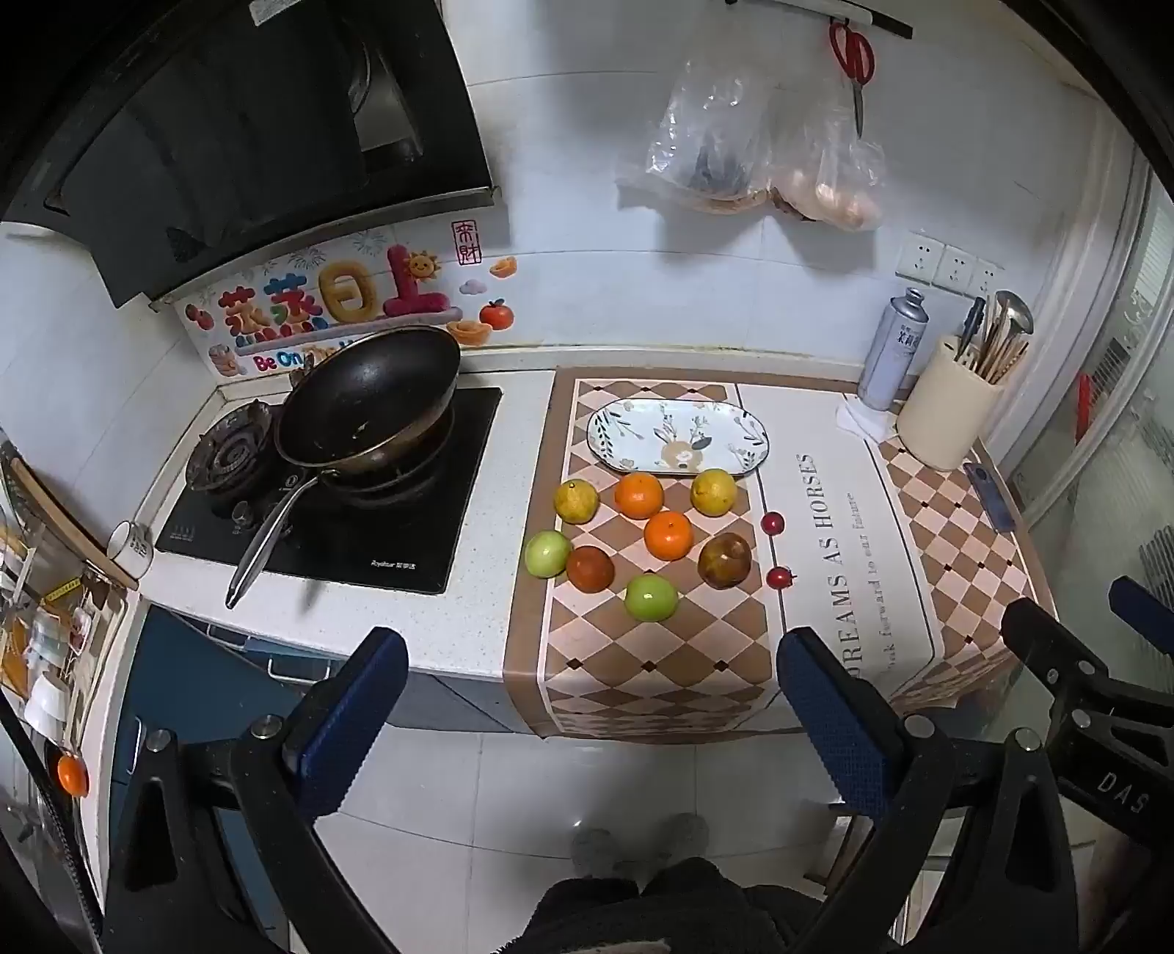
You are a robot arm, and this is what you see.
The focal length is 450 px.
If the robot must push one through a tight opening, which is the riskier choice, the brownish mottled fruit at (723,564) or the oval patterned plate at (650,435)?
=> the oval patterned plate
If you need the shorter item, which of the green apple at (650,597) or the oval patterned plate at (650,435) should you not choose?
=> the oval patterned plate
